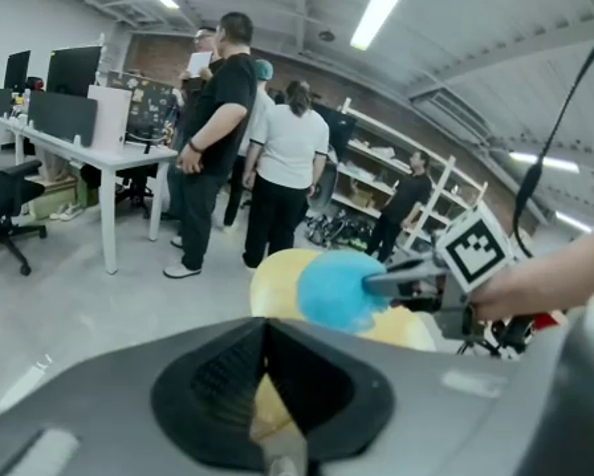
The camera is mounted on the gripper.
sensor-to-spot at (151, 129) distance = 0.857m
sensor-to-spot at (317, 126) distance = 1.230m
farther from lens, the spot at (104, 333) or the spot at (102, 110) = the spot at (104, 333)
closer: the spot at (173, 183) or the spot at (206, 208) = the spot at (206, 208)
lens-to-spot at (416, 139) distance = 3.320m
